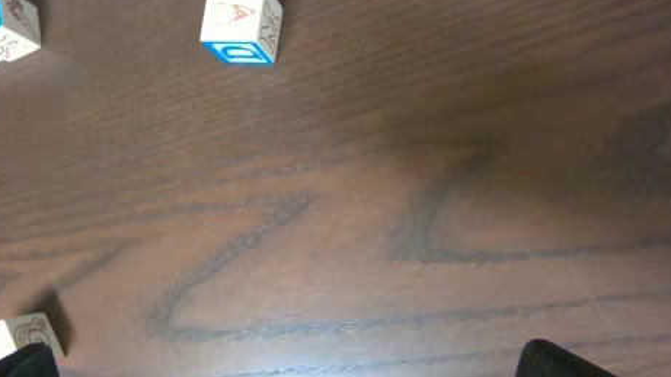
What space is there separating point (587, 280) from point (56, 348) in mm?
272

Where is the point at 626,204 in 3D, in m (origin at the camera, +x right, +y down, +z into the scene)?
(0.118, 0.007, 0.206)

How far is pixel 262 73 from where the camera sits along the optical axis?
0.247 m

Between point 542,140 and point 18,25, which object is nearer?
point 542,140

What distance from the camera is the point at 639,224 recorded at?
20.4 centimetres

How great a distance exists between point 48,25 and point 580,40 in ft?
0.971

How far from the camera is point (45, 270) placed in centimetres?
26.2

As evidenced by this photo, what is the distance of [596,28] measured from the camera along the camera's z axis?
0.217 m

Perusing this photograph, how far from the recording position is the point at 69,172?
0.873 feet

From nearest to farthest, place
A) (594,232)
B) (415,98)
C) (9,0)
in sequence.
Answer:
(594,232) < (415,98) < (9,0)

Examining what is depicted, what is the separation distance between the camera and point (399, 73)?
0.232 metres

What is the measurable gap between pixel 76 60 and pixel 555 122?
0.264 metres

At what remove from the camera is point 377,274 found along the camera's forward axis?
0.223 metres

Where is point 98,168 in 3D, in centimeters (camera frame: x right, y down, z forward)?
(-13.9, -1.2, 26.2)

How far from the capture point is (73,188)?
0.868 ft

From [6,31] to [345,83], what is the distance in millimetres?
201

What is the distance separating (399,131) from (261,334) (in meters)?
0.119

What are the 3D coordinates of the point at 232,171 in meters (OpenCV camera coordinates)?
(-0.055, -0.009, 0.244)

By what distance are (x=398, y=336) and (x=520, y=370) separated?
0.123 meters

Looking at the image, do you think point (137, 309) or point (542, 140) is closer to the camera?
point (542, 140)

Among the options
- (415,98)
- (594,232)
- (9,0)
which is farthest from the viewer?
(9,0)

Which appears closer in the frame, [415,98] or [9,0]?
[415,98]

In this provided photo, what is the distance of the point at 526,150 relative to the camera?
8.53 inches
